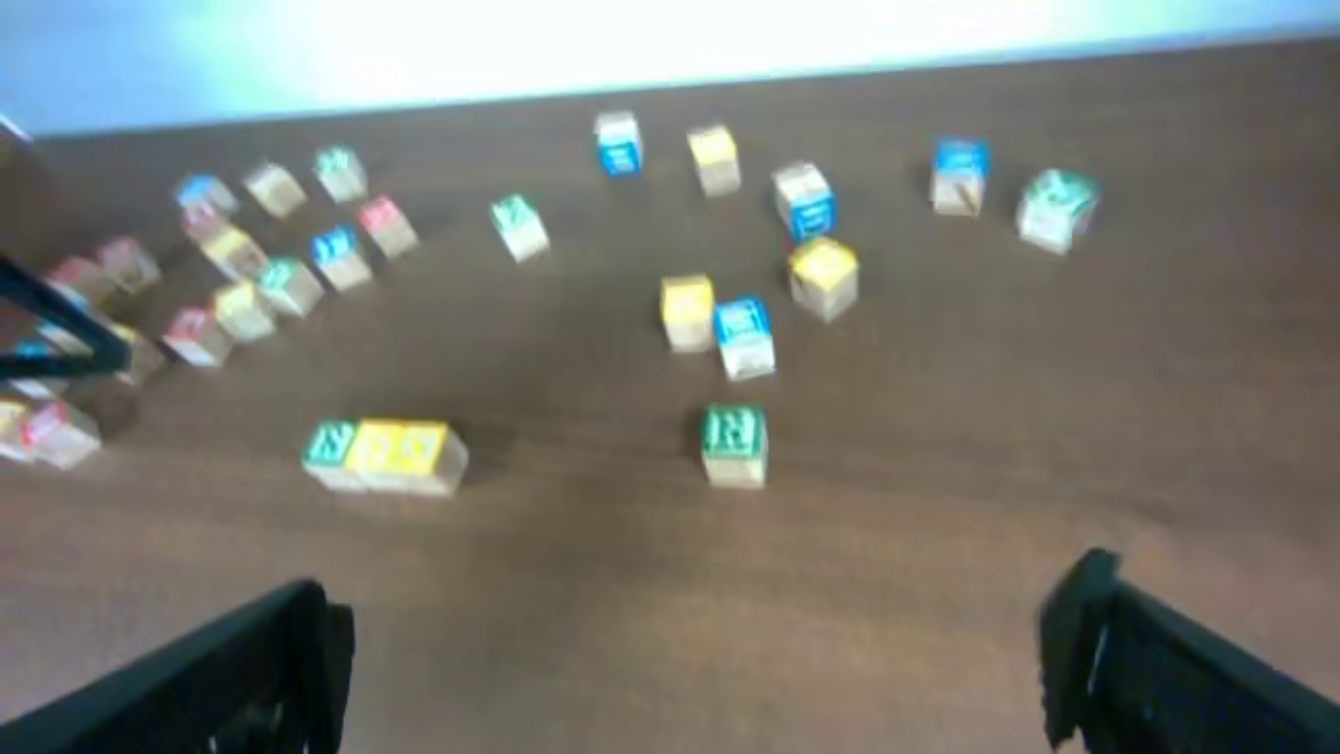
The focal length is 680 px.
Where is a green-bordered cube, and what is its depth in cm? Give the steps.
Location: (331, 438)
Opposite edges: (326, 421), (336, 489)
Size in the image = sqrt((336 - 326)^2 + (489 - 421)^2) = 69 px
True size: about 4.3 cm
Depth = focal length * true size / size in the image = 680 * 4.3 / 69 = 42.4 cm
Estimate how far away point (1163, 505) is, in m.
0.320
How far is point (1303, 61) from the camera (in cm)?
48.9
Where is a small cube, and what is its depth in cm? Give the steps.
Location: (807, 208)
Opposite edges: (779, 214), (830, 188)
Size in the image = sqrt((830 - 779)^2 + (214 - 188)^2) = 57 px
True size: about 3.8 cm
Depth = focal length * true size / size in the image = 680 * 3.8 / 57 = 45.3 cm
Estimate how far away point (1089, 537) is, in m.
0.319
